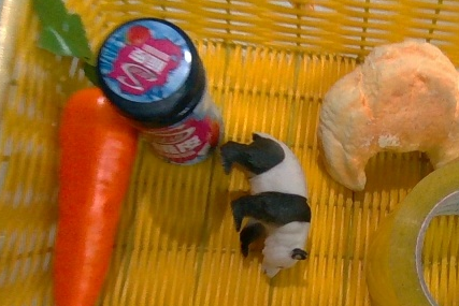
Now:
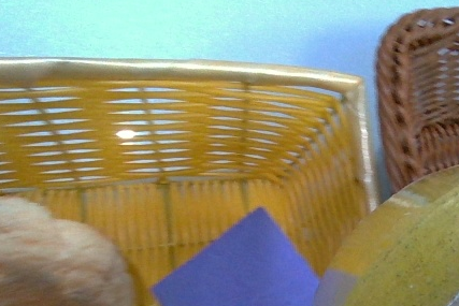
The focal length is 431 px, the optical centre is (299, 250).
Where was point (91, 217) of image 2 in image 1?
hidden
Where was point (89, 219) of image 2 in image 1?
hidden
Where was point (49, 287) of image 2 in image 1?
[449, 106]
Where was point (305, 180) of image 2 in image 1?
out of view
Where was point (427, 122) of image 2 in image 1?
out of view
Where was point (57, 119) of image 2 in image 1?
[449, 0]
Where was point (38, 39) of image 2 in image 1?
out of view
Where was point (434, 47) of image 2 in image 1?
out of view
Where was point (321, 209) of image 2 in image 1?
out of view
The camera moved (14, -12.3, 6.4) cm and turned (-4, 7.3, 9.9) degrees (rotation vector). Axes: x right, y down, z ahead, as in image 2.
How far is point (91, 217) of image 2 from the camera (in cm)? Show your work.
In image 1: hidden, so can't triangulate
Estimated depth ≈ 23.0 cm
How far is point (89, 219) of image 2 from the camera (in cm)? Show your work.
In image 1: hidden, so can't triangulate
Estimated depth ≈ 22.9 cm
